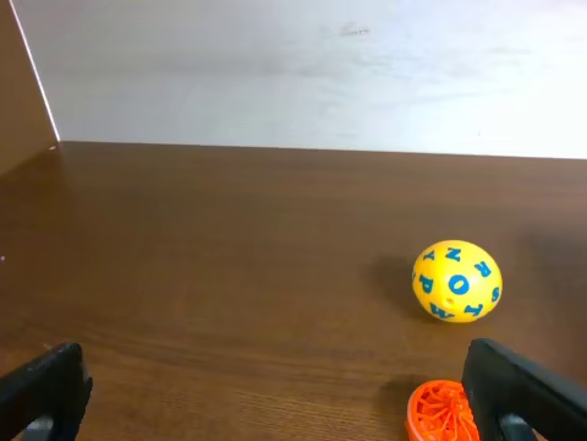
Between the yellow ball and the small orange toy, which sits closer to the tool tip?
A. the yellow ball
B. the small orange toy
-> B. the small orange toy
